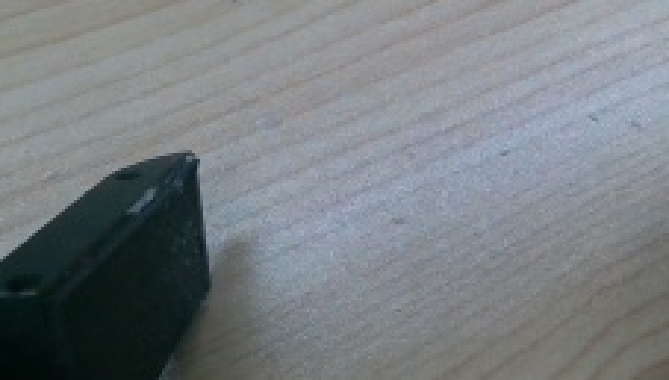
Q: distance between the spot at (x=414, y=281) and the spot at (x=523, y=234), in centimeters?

2.0

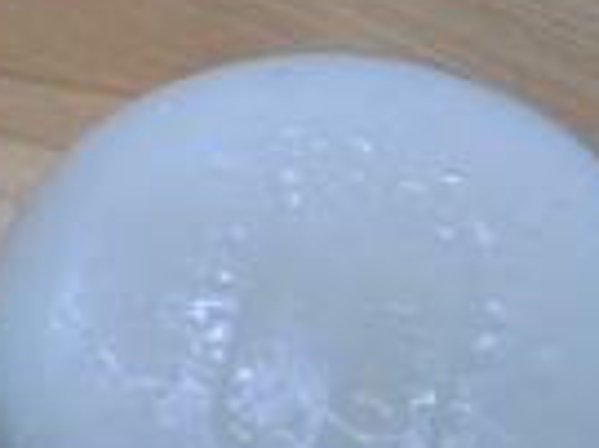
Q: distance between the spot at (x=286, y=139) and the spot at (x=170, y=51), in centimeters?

7.2

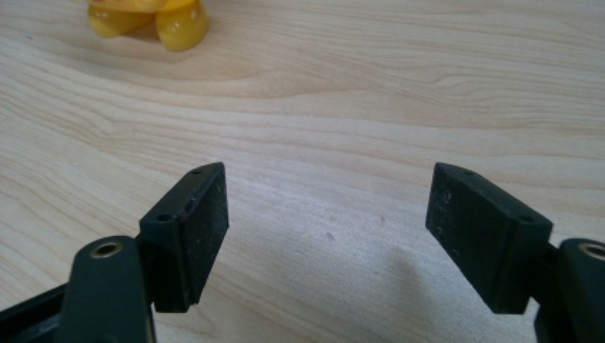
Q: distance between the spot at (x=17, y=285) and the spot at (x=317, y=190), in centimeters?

12.7

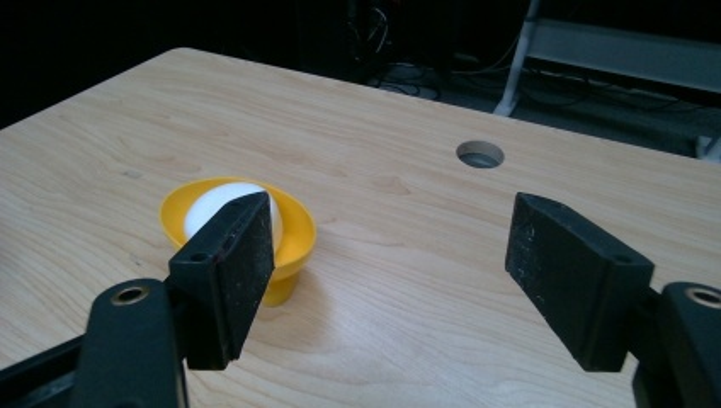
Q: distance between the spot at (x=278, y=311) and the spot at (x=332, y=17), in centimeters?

137.3

